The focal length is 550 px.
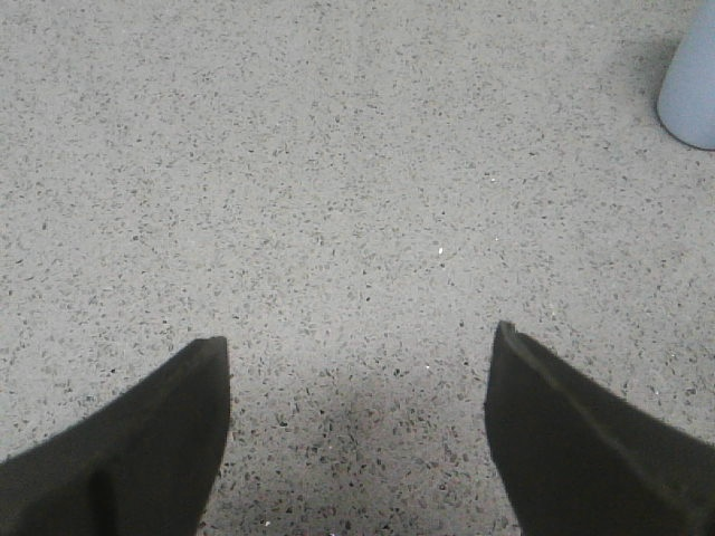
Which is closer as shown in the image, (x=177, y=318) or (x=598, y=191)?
(x=177, y=318)

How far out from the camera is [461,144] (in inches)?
12.75

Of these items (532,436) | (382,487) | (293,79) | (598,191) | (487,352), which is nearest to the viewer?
(532,436)

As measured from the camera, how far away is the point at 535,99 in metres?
0.343

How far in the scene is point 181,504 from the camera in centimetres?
9.0

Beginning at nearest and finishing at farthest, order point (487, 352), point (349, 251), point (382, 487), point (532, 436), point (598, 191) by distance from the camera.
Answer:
point (532, 436) → point (382, 487) → point (487, 352) → point (349, 251) → point (598, 191)

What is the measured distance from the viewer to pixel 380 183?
30.9cm

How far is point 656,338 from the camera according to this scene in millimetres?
270

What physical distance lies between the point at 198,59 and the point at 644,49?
11.50 inches

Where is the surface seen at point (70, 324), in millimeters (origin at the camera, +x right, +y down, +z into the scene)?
(-138, 39, 265)

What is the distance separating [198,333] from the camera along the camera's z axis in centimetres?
26.5

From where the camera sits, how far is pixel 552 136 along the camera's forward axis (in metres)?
0.329

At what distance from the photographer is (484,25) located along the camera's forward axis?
0.374 m

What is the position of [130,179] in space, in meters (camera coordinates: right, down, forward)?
(-0.127, -0.035, 0.305)

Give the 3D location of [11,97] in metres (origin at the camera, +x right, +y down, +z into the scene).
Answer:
(-0.207, -0.087, 0.330)

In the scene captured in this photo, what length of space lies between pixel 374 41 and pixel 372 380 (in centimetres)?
22.4

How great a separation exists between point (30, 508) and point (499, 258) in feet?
0.837

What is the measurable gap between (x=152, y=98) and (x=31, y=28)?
0.106 metres

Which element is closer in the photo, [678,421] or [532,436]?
[532,436]

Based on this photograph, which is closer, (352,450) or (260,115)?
(352,450)

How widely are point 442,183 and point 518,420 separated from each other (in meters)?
0.221

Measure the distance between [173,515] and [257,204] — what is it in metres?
0.224

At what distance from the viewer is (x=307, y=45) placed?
35.9 centimetres
